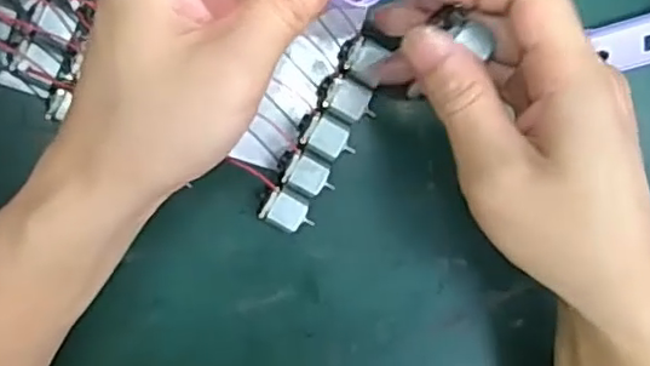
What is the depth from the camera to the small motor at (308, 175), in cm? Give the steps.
Edges: (288, 165), (327, 186)
Real size across the view ≈ 2.1 cm
Size in pixels = √((327 - 288)² + (186 - 165)²) = 44 px
Focal length ≈ 710 px
Distance from the camera = focal length × real size / size in pixels = 710 × 2.1 / 44 = 33.9 cm
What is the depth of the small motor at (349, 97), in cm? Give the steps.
Edges: (325, 86), (368, 110)
Real size across the view ≈ 2.3 cm
Size in pixels = √((368 - 325)² + (110 - 86)²) = 49 px
Distance from the camera = focal length × real size / size in pixels = 710 × 2.3 / 49 = 33.3 cm
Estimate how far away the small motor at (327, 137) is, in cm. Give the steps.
Edges: (305, 126), (346, 148)
Real size across the view ≈ 2.2 cm
Size in pixels = √((346 - 305)² + (148 - 126)²) = 47 px
Distance from the camera = focal length × real size / size in pixels = 710 × 2.2 / 47 = 33.2 cm
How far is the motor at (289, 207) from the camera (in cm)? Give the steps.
Edges: (265, 201), (313, 224)
Real size across the view ≈ 2.5 cm
Size in pixels = √((313 - 265)² + (224 - 201)²) = 53 px
Distance from the camera = focal length × real size / size in pixels = 710 × 2.5 / 53 = 33.5 cm
